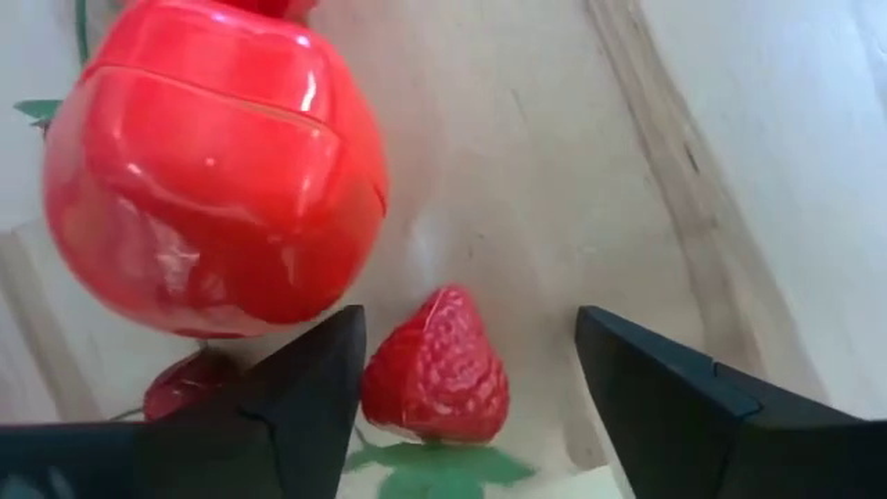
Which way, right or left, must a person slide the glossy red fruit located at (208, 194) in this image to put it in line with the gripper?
Right
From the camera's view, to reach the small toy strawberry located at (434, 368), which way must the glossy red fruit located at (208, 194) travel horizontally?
Right
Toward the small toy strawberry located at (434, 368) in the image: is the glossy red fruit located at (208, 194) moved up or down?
Down
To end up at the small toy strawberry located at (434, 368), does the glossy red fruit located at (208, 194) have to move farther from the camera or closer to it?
Farther
